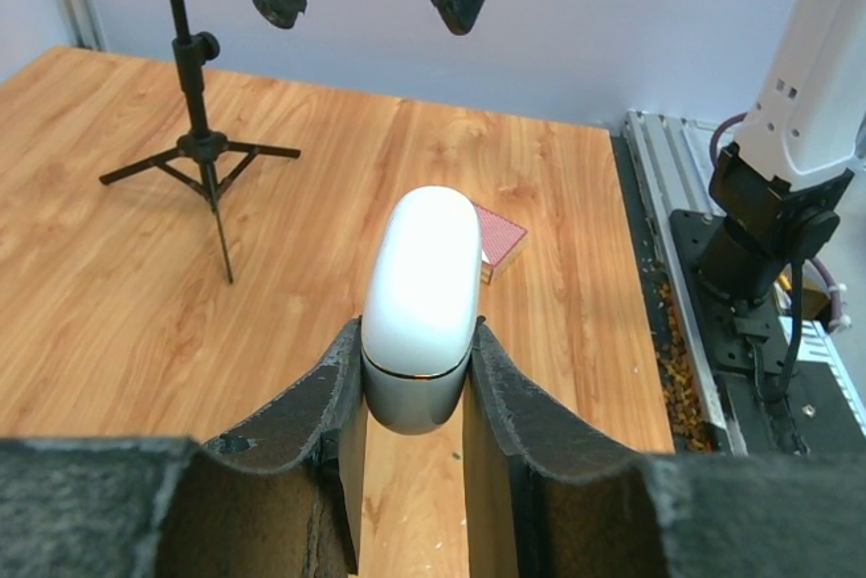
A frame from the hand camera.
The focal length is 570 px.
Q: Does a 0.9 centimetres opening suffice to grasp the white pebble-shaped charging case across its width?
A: No.
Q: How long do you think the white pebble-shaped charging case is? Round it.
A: ~5 centimetres.
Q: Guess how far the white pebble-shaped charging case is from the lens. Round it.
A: ~11 centimetres.
